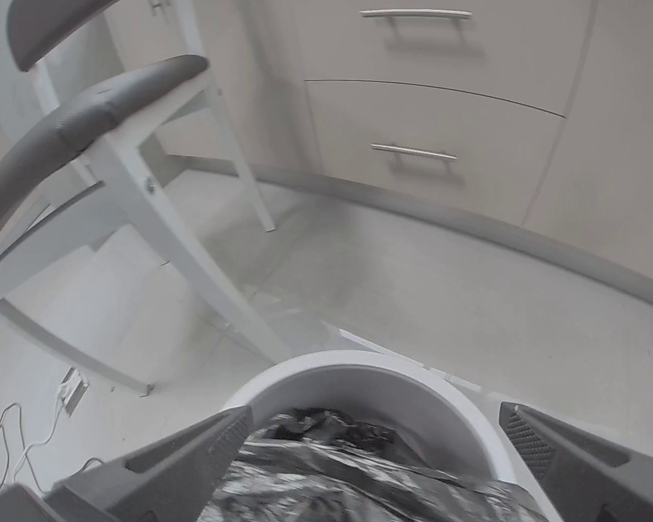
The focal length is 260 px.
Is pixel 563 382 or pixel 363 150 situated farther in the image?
pixel 363 150

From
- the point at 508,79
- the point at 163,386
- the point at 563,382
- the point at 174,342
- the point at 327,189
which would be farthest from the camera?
the point at 327,189

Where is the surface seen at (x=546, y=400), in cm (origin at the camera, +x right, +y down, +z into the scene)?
(36.2, 23.5, 30.1)

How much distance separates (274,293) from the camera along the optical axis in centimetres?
56.6

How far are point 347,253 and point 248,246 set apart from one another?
26.5 centimetres

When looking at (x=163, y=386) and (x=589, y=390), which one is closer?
(x=589, y=390)

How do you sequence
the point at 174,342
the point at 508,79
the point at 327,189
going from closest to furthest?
the point at 508,79, the point at 174,342, the point at 327,189

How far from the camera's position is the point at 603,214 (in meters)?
0.283

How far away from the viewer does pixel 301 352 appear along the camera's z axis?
47.2 cm

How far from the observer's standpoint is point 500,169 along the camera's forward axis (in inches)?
14.37

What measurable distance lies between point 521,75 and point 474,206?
0.253 m

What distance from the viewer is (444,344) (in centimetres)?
41.7

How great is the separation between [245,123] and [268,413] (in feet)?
2.181

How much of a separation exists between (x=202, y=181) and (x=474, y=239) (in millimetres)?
988

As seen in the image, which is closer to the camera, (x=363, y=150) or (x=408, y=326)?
(x=408, y=326)

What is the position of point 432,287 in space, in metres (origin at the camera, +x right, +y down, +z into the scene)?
(0.214, 0.054, 0.496)

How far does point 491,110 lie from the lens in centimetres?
31.1

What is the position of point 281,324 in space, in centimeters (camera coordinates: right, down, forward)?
(-9.1, 12.4, 51.4)

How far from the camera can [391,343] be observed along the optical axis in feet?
1.445

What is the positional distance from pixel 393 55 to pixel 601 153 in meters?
0.351

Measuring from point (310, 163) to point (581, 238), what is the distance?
0.606 m

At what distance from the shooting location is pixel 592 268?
398mm

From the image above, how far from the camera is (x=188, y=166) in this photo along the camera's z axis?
1091mm
